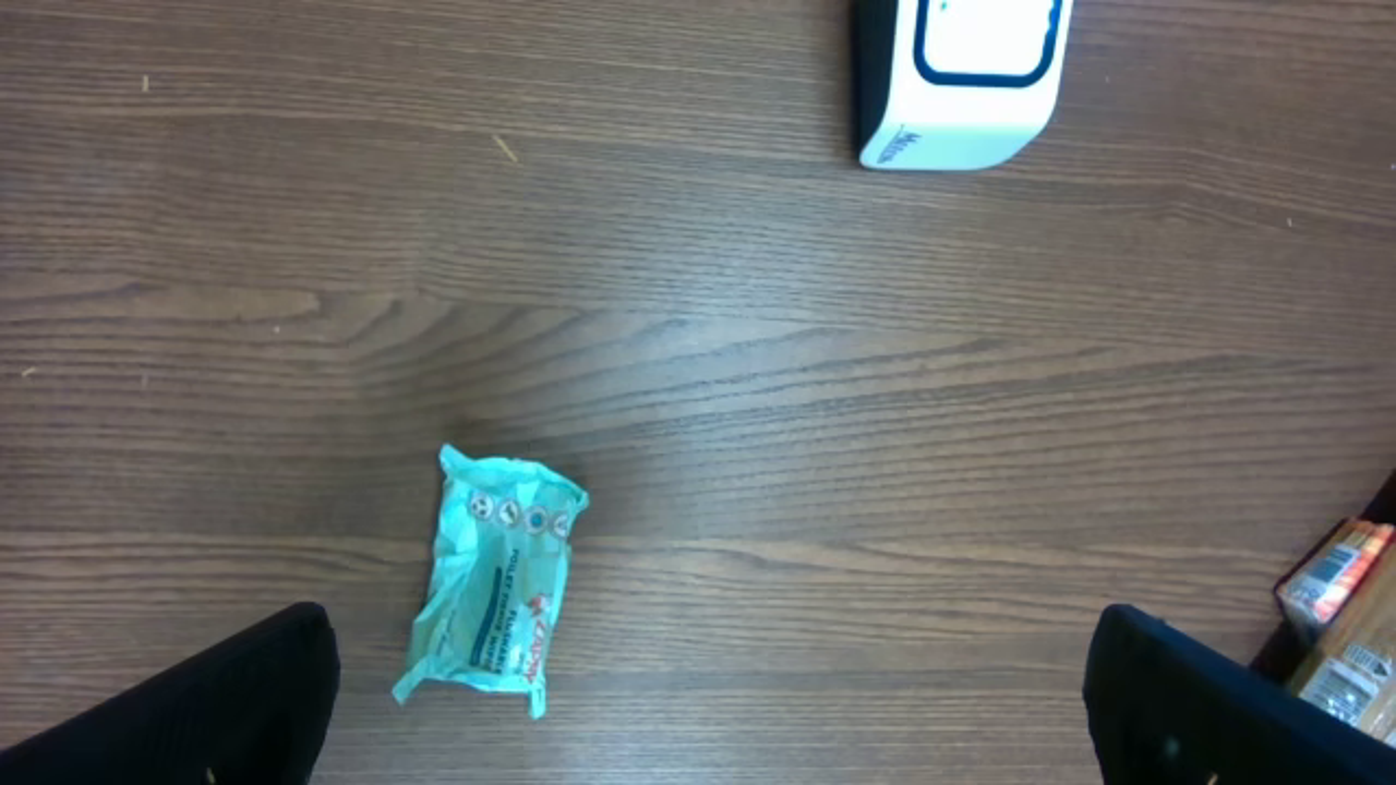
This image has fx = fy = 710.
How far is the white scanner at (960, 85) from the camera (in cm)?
34.8
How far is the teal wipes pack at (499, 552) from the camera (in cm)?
34.1
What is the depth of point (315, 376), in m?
0.357
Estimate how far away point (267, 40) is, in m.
0.353
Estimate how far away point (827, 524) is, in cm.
39.7
